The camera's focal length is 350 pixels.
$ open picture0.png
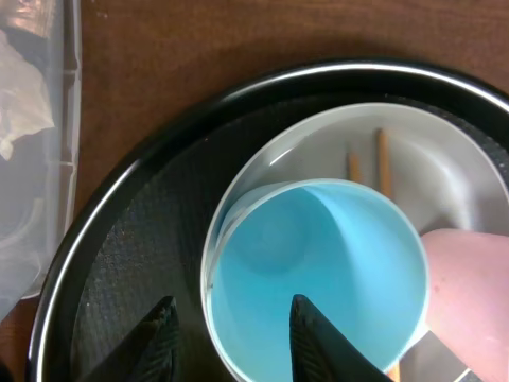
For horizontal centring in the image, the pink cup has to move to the left.
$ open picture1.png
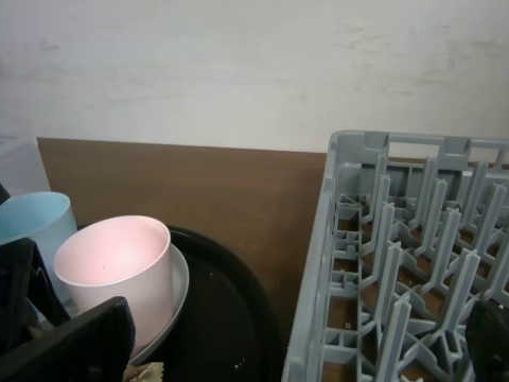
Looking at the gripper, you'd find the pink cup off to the left in this shot.
